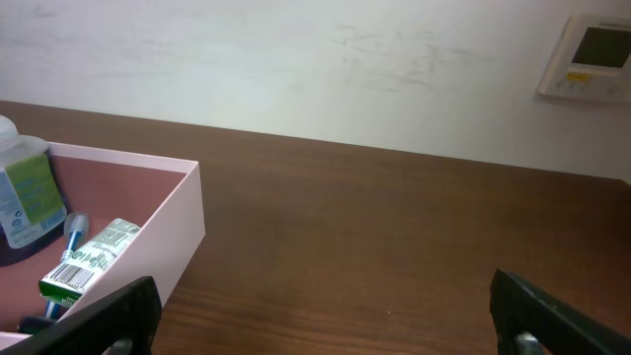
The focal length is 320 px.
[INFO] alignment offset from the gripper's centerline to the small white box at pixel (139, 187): 0.183 m to the left, then 0.078 m down
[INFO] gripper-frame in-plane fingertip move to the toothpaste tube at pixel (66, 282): 0.187 m to the left, then 0.101 m down
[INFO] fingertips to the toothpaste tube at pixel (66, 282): 0.239 m
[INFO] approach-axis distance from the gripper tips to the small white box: 0.226 m
